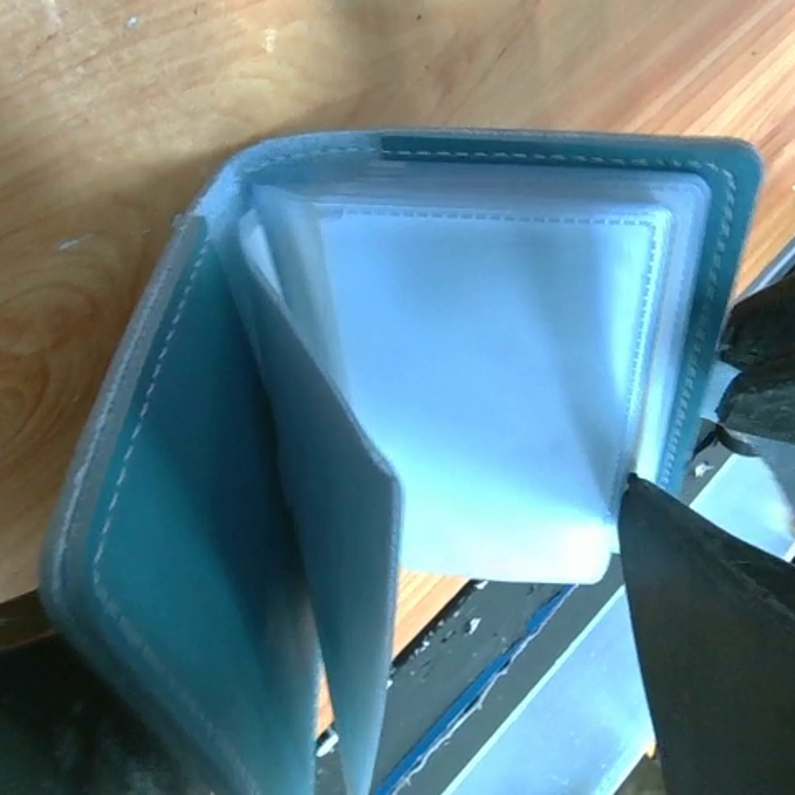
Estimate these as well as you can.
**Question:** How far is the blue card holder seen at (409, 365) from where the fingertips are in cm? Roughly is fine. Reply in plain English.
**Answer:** The separation between the fingertips and the blue card holder seen at (409, 365) measures 4 cm.

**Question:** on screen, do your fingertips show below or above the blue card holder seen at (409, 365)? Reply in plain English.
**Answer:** The fingertips appear below the blue card holder seen at (409, 365) in the image.

